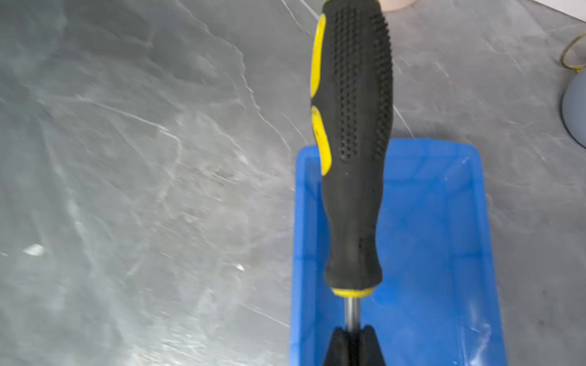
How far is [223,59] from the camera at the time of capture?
1.008 feet

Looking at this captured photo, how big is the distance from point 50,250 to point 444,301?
33.4cm

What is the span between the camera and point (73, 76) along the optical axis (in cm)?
33.1

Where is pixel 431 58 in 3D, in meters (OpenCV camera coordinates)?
(0.143, -0.121, 0.266)

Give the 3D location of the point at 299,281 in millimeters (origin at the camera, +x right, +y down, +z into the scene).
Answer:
(6, 59, 182)

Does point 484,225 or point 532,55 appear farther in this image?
point 532,55

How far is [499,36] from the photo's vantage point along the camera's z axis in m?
0.258

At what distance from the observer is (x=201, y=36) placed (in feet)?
1.047

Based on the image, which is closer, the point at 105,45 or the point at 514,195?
the point at 514,195

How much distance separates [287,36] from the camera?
302mm

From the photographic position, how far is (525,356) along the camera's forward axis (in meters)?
0.187

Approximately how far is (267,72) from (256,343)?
23.3 cm

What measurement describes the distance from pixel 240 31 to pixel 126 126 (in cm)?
14.4

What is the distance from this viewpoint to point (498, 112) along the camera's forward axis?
0.239 m

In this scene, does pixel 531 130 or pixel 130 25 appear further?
pixel 130 25

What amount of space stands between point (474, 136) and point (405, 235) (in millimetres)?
114

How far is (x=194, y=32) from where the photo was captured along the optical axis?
32.2 cm

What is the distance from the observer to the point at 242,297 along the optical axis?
0.243 metres

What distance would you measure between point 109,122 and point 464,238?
336 millimetres

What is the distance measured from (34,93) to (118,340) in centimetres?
24.2

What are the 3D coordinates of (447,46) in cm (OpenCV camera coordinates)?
(16.1, -13.5, 26.6)

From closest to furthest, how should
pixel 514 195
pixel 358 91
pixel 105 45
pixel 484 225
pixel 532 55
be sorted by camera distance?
pixel 358 91 → pixel 484 225 → pixel 514 195 → pixel 532 55 → pixel 105 45

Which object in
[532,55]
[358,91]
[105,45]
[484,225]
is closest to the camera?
[358,91]
